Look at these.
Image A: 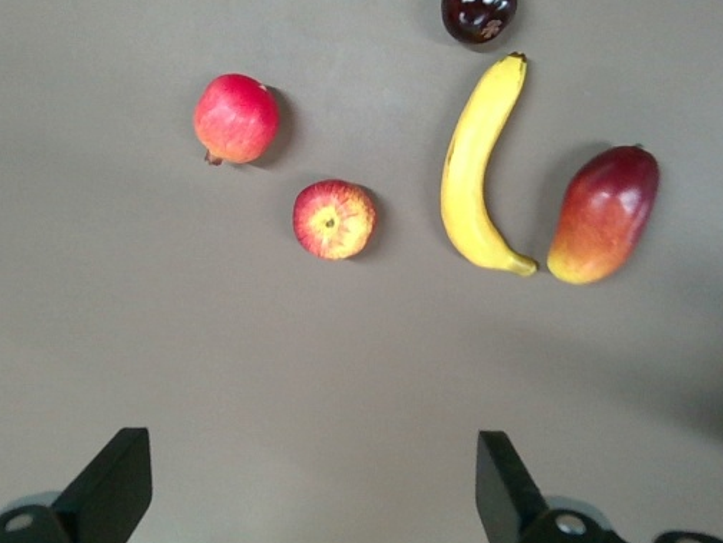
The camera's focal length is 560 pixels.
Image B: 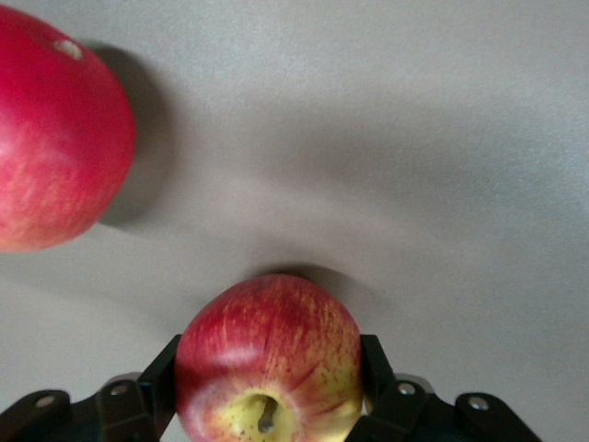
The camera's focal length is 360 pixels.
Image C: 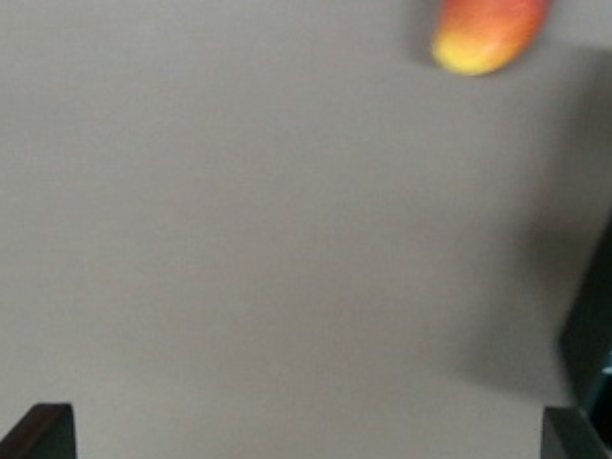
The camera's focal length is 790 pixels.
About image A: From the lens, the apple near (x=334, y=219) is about 48.6 cm away.
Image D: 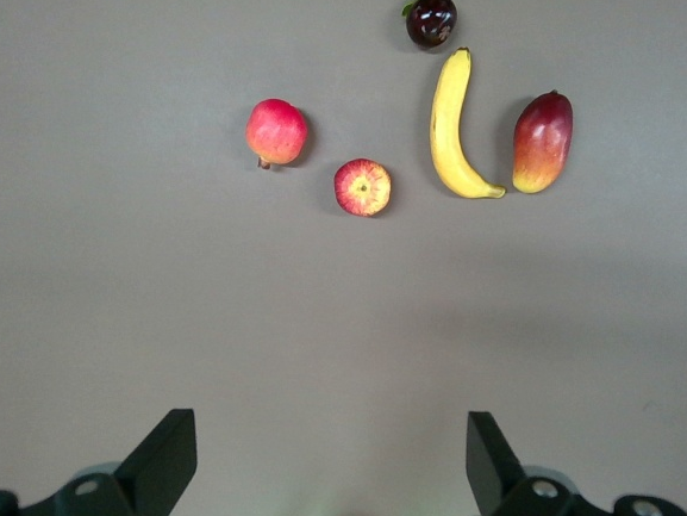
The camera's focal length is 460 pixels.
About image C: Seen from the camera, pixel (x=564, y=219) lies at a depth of 53.7 cm.
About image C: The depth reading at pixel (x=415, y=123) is 52.3 cm.
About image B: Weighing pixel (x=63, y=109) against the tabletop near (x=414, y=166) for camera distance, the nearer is pixel (x=63, y=109).
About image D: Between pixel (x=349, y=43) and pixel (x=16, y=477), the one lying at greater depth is pixel (x=16, y=477).
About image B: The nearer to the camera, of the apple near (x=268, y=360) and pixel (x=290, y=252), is the apple near (x=268, y=360).
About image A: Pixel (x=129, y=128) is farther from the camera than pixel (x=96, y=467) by 44.8 cm.
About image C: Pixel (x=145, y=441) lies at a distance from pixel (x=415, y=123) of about 31.3 cm.
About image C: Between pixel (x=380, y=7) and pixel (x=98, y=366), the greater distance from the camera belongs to pixel (x=98, y=366).
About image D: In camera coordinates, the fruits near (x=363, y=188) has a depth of 57.2 cm.
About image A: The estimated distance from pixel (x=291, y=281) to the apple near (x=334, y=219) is 11.5 cm.
